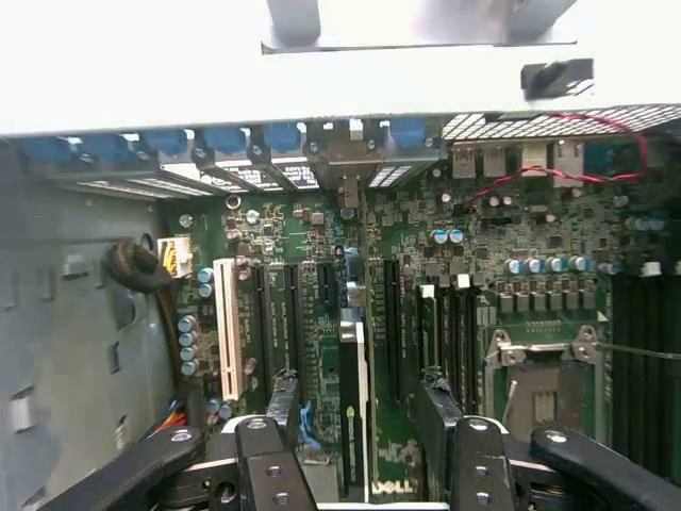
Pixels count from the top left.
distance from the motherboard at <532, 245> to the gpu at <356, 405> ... 15.2 centimeters.
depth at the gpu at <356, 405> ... 19.4 centimeters.
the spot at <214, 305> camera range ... 26.2 centimeters.
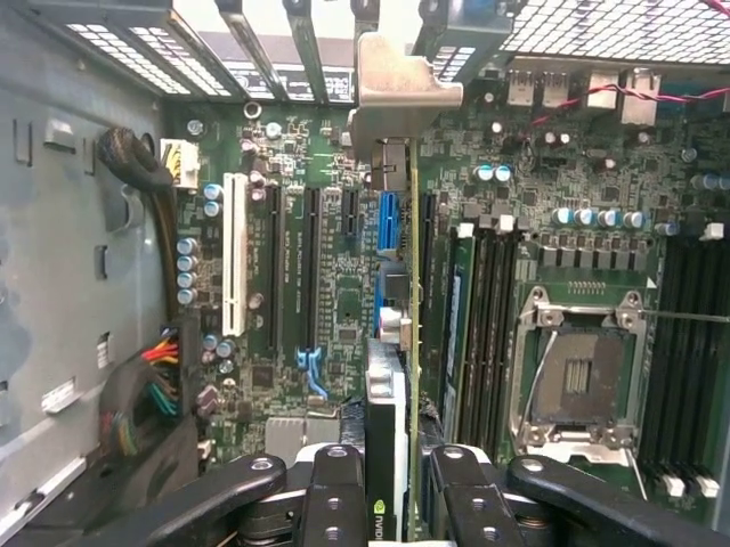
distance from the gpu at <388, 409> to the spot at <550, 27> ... 16.1 centimeters.
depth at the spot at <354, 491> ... 8.9 centimeters.
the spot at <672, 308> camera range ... 25.5 centimeters.
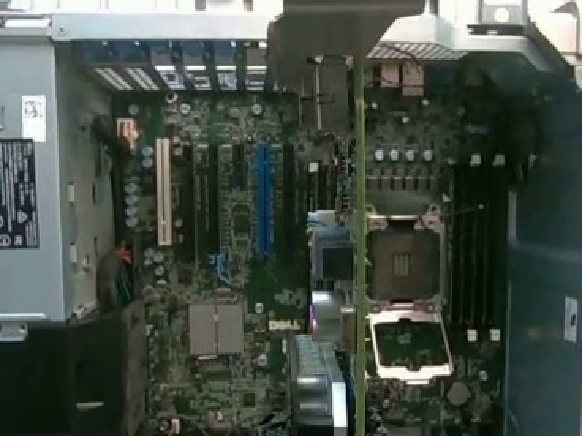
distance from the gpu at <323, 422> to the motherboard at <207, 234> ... 41.1 centimeters.
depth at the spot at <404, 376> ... 48.3 centimeters.
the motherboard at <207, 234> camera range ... 51.8 centimeters.
